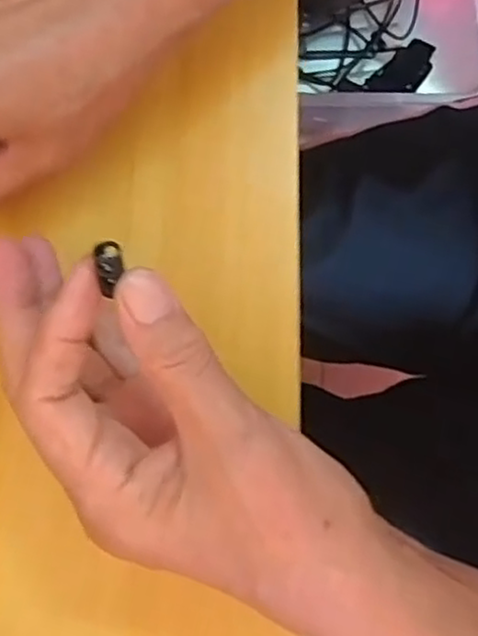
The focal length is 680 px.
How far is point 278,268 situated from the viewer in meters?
0.29

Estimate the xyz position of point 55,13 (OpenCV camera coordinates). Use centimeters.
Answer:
(-6.3, -10.5, 21.3)

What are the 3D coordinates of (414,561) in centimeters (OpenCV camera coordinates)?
(5.5, 7.6, 24.4)

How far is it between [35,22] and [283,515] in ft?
0.57

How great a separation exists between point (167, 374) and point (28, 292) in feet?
0.22

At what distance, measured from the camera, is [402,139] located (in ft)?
1.48

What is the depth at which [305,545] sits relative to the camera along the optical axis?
212 mm

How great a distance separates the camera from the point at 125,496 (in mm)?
209

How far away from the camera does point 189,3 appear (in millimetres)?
226

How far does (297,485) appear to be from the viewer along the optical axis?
211mm

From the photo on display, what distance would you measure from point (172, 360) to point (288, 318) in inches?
3.59

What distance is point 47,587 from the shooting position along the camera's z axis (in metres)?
0.27

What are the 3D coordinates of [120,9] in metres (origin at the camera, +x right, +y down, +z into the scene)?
(-0.041, -0.108, 0.218)

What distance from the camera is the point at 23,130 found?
224mm

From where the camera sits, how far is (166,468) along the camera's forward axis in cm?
21.2

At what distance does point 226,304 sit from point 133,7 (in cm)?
12.5
